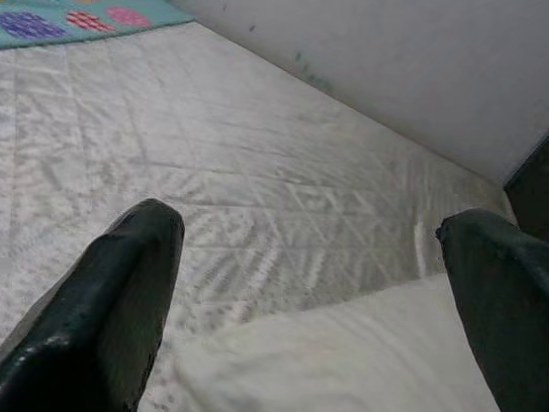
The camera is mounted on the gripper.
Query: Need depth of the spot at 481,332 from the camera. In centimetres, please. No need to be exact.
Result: 8cm, roughly.
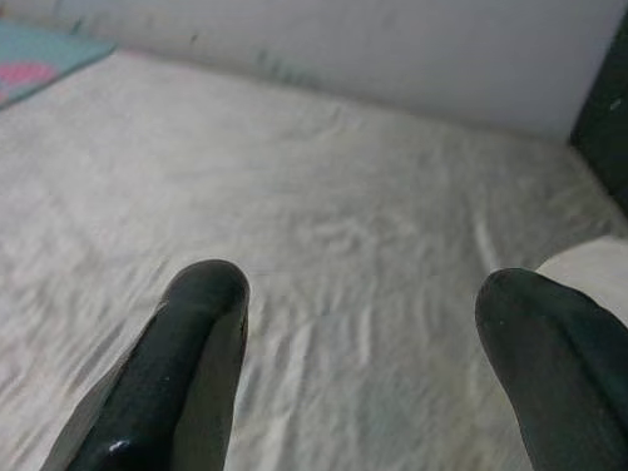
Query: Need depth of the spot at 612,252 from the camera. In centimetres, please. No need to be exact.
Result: 63cm, roughly.
